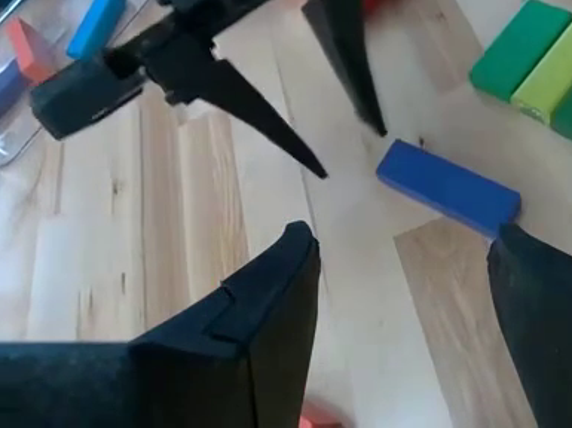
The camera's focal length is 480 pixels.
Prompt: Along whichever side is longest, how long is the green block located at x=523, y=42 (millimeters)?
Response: 64

